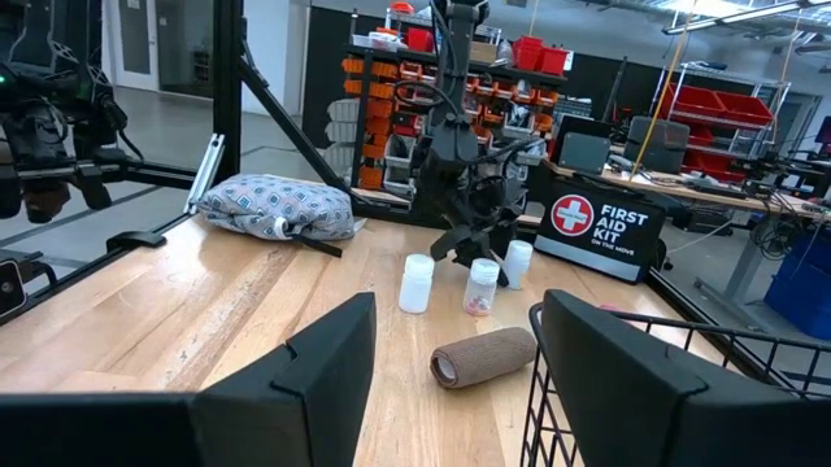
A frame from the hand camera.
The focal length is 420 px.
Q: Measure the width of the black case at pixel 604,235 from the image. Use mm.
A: 170
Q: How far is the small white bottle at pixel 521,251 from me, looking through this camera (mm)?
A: 589
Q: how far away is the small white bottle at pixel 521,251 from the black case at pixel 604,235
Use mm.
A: 161
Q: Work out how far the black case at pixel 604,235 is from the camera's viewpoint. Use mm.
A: 653
